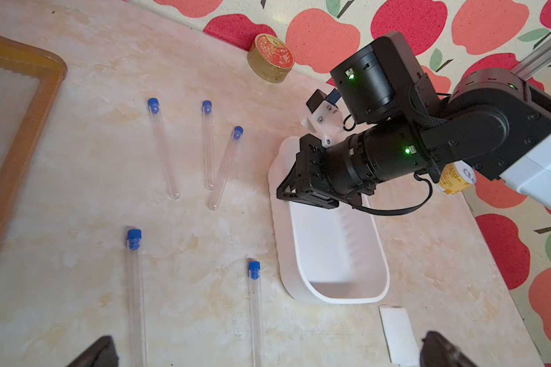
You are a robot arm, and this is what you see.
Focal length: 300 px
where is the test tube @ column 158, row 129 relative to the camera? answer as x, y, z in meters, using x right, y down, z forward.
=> -0.159, -0.070, 0.452
